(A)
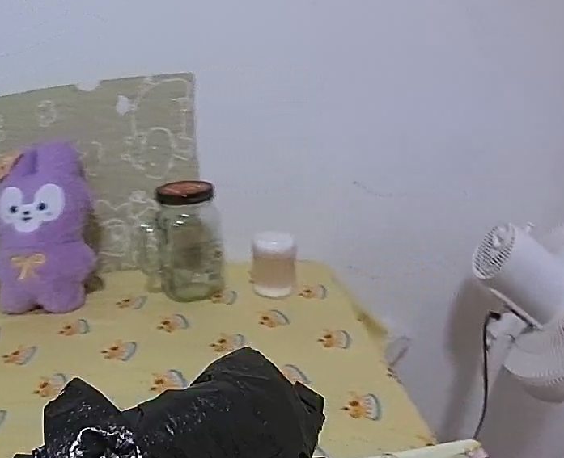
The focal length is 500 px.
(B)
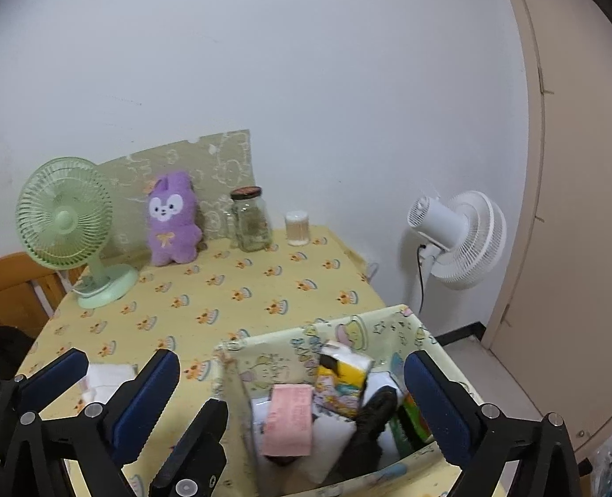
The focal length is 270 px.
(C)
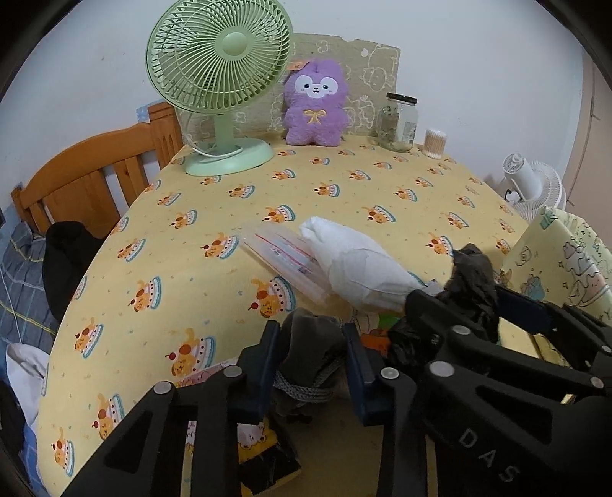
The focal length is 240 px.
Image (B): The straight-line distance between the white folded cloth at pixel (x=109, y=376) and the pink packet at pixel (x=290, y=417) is 24 centimeters.
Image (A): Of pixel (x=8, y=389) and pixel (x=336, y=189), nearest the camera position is pixel (x=8, y=389).
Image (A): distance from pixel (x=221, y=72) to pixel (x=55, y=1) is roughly 24 centimeters
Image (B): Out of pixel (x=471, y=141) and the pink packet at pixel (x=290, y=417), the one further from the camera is pixel (x=471, y=141).
